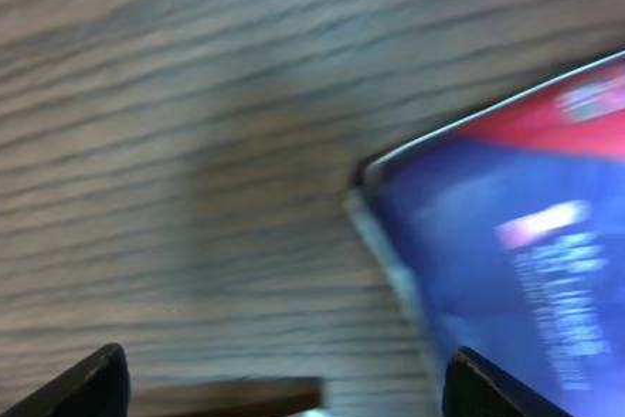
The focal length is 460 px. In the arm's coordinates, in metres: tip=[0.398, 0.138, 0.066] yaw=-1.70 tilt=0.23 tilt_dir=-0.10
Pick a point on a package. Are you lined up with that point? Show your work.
Package: at (547, 217)
Spot straight below the gripper: (285, 259)
Offset right in the image ≈ 0.060 m
Offset up in the image ≈ 0.030 m
Image right, in the arm's axes = (cos(yaw), sin(yaw)) = (cos(-1.70), sin(-1.70)) = (-0.129, -0.992)
Image up, in the arm's axes = (-sin(yaw), cos(yaw)) = (0.992, -0.129)
Move = offset right * image right + offset up * image up = 0.060 * (-0.129, -0.992) + 0.030 * (0.992, -0.129) = (0.022, -0.063) m
Goal = tip + move = (0.398, 0.138) + (0.022, -0.063) = (0.420, 0.075) m
Distance to move = sqrt(0.022^2 + (-0.063)^2) = 0.067 m
Lined up (within 0.02 m)? 0.067 >= 0.02, so no
